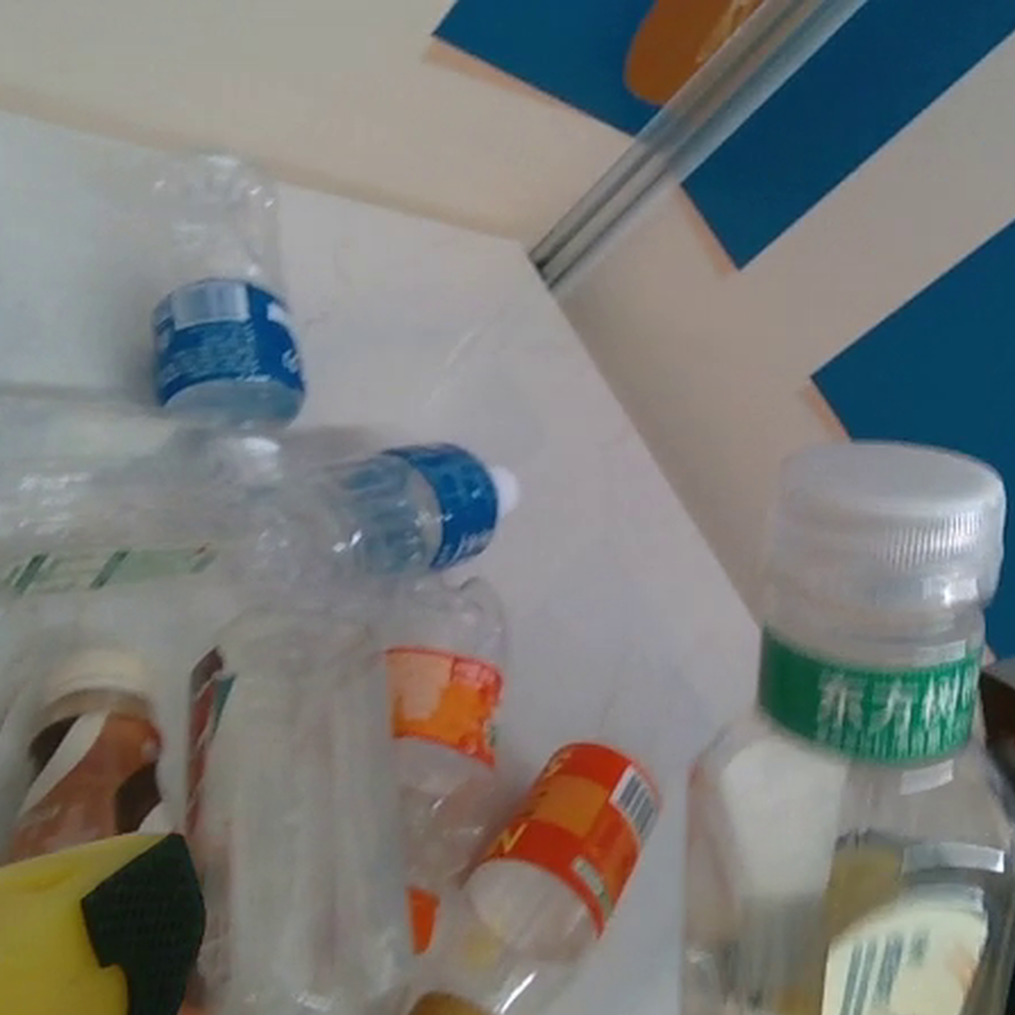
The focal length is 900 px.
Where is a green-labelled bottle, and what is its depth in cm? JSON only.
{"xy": [873, 750], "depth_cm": 15.4}
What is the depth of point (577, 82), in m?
0.650
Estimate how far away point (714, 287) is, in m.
0.774
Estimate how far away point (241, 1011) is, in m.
0.249
